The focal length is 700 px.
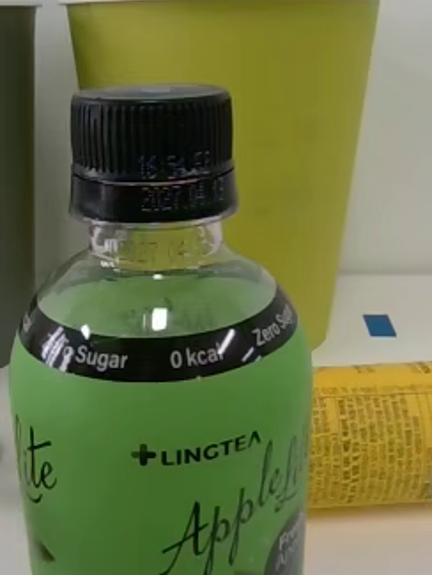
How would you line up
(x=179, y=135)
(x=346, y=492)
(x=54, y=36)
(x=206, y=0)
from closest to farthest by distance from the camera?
(x=179, y=135) → (x=346, y=492) → (x=206, y=0) → (x=54, y=36)

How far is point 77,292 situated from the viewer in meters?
0.13

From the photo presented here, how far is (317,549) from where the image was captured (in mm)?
308

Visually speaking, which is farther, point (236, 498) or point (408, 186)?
point (408, 186)

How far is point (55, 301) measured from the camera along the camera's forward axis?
0.422 ft

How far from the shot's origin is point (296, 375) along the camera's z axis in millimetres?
130

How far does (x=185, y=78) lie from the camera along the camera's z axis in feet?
1.21

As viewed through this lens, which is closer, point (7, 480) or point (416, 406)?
point (416, 406)

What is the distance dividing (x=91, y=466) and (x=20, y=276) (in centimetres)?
35.4

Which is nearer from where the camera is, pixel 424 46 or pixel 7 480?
pixel 7 480

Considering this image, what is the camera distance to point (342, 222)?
466 mm

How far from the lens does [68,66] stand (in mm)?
514

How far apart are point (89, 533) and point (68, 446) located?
1.8cm

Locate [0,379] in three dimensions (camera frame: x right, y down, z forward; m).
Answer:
(-0.138, 0.059, 0.440)

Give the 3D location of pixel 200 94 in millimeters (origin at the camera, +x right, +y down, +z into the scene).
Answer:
(-3, -33, 117)

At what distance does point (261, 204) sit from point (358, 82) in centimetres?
9.4

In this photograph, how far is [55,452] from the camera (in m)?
0.12

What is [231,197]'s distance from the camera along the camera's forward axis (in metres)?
0.13

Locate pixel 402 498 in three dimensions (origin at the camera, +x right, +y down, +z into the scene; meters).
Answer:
(0.082, 0.093, 0.312)

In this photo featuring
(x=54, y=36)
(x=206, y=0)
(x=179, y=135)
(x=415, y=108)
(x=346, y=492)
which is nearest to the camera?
(x=179, y=135)

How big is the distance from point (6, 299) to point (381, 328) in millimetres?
265

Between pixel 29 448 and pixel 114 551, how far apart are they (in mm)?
25

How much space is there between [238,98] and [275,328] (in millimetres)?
267
